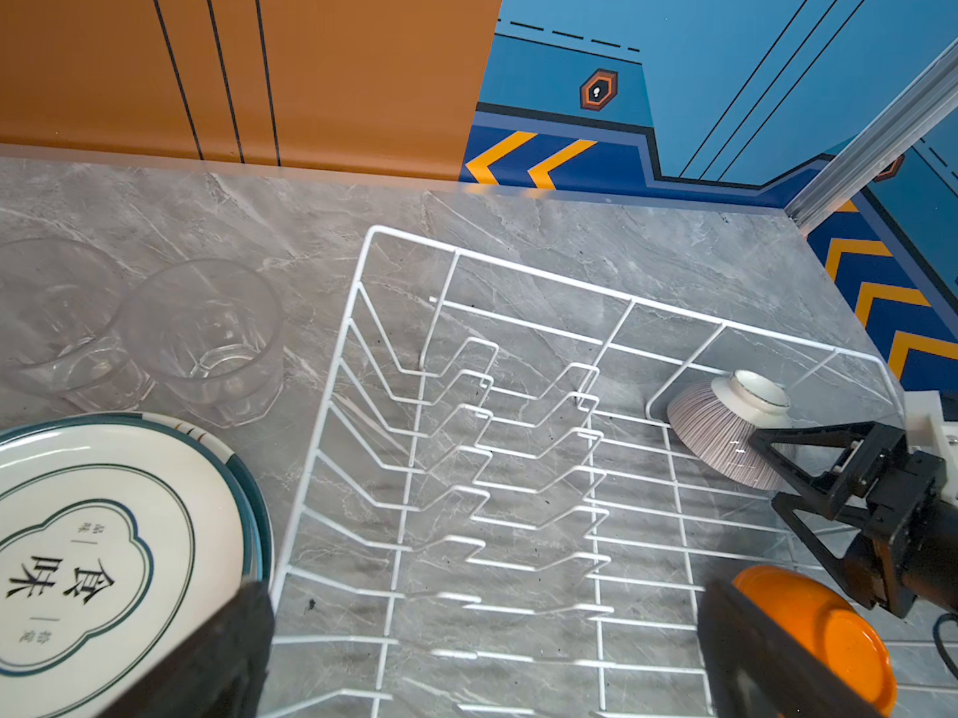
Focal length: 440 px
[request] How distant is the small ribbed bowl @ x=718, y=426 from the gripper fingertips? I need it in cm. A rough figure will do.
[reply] 33 cm
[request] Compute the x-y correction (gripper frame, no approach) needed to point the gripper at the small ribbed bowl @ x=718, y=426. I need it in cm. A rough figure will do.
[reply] right by 19 cm; down by 12 cm
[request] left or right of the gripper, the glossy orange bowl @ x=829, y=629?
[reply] right
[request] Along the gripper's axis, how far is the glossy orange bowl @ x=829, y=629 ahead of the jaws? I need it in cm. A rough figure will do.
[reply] 12 cm
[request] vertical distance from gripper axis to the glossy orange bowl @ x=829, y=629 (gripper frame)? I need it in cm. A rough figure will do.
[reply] down by 19 cm
